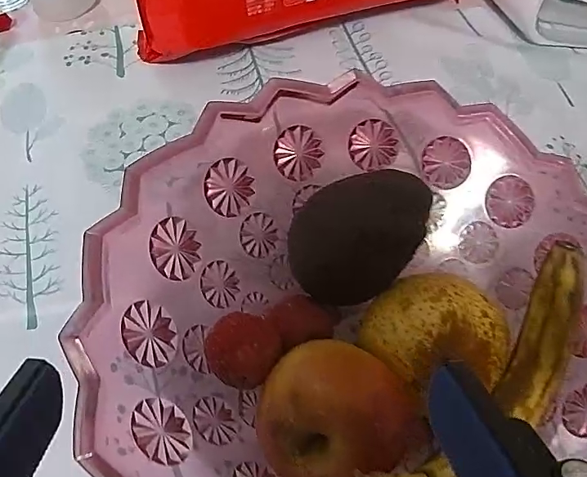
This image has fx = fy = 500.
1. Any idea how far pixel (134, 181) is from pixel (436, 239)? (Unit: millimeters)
167 mm
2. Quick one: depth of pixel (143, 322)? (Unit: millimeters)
204 mm
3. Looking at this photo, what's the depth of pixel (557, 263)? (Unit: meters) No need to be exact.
0.20 m
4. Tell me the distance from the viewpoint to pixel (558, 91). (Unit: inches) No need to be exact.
15 in
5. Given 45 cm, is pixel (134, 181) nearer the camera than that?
Yep
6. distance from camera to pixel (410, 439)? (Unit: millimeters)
188 mm
